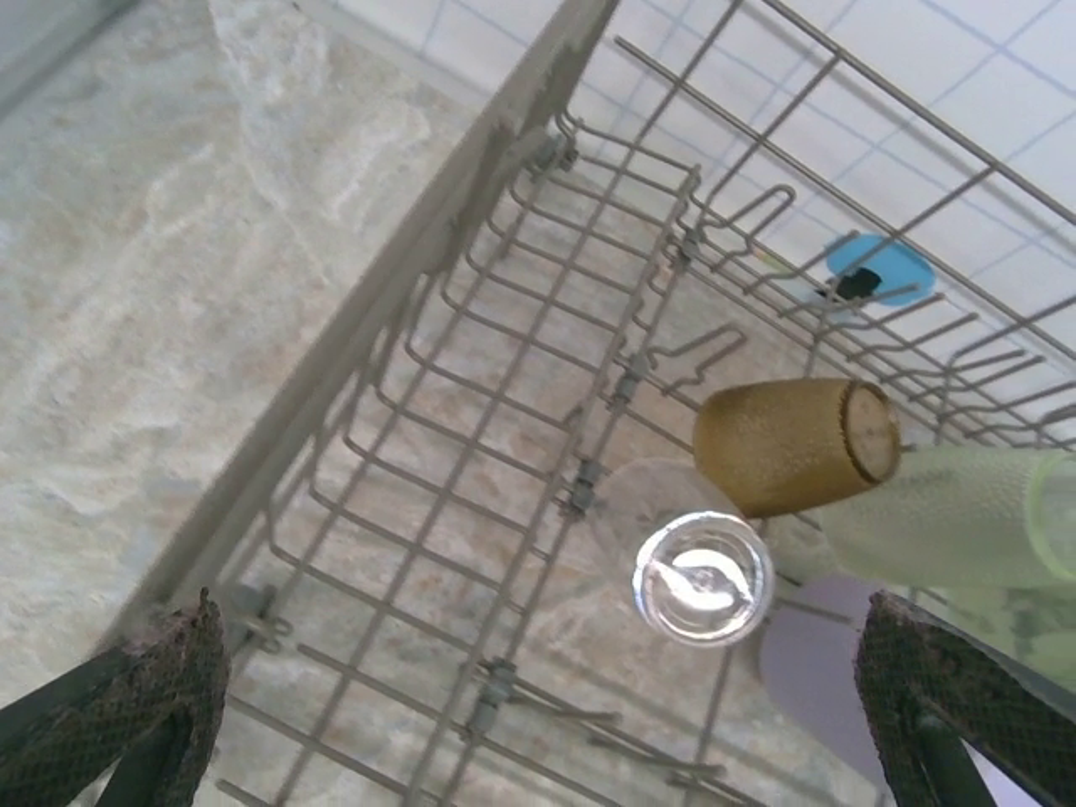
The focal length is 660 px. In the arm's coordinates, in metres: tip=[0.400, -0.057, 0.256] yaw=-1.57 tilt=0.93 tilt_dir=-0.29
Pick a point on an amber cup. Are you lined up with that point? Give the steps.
Amber cup: at (791, 444)
Where the gripper would land if lowered vertically: (351, 667)
Gap right in the picture ≈ 0.179 m
Gap up in the picture ≈ 0.097 m
Picture right, in the arm's axes = (cos(yaw), sin(yaw)) = (cos(-1.57), sin(-1.57)) = (0.001, -1.000)
Picture up, in the arm's axes = (-sin(yaw), cos(yaw)) = (1.000, 0.001)
Move = gap right * picture right + gap up * picture up = 0.179 * (0.001, -1.000) + 0.097 * (1.000, 0.001) = (0.097, -0.179) m
New position = tip + move = (0.400, -0.057) + (0.097, -0.179) = (0.497, -0.236) m
Distance to move = sqrt(0.097^2 + (-0.179)^2) = 0.204 m
Lined up (within 0.02 m)? 0.204 >= 0.02, so no
